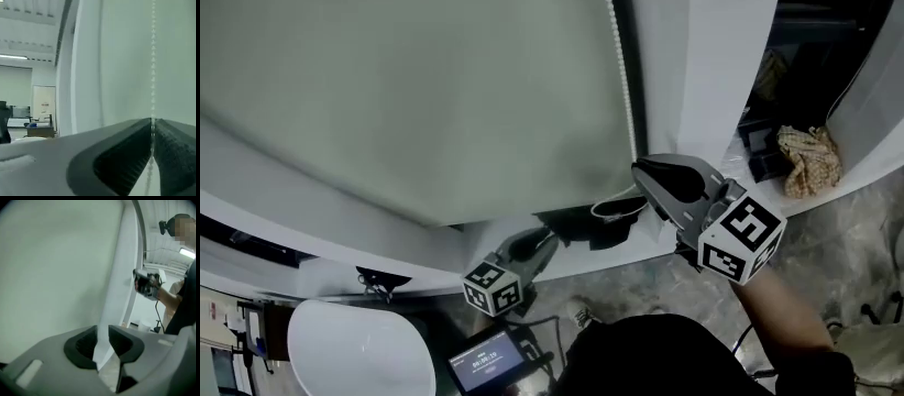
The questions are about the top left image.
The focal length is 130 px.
[request] By how much does the camera's distance to the point at <38, 9> exceed its distance to the point at <101, 102>, in metres?
[reply] 1.373
[request] Which is nearest the camera out of the point at <119, 97> and the point at <52, 58>?
[reply] point at <119, 97>
[request] Which one is farther, camera-wise: the point at <117, 61> or the point at <161, 65>?
[reply] point at <117, 61>
[request] For this image, determine the depth of the point at <191, 36>. Answer in metres.
[reply] 0.239
[request] Measure the point at <38, 9> to the point at <161, 65>, straight line. Answer in metres.
[reply] 2.680
